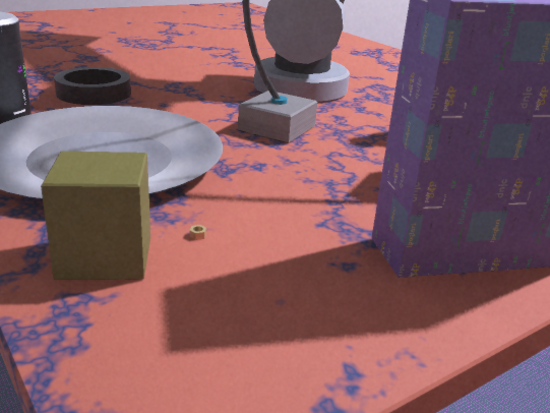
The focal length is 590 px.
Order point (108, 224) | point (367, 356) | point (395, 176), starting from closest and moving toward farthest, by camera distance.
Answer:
1. point (367, 356)
2. point (108, 224)
3. point (395, 176)

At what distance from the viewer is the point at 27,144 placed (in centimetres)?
63.2

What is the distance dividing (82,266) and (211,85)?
1.700 feet

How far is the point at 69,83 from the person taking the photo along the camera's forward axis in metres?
0.776

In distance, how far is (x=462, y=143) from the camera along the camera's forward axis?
1.366ft

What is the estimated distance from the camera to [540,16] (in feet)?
1.258

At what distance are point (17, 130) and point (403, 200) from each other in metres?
0.437

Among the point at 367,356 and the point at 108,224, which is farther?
the point at 108,224

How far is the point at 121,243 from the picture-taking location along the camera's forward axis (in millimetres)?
421

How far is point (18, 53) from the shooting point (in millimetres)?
666

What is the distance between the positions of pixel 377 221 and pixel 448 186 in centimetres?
8.2

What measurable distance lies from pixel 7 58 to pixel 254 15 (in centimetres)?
87.6

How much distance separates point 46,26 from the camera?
118.4 cm

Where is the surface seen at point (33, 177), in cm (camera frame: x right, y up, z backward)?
(-23.2, 2.8, -56.5)

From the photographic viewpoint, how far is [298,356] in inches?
14.78

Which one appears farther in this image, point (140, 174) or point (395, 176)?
point (395, 176)

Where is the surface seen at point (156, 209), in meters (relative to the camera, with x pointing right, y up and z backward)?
(-0.108, -0.002, -0.537)
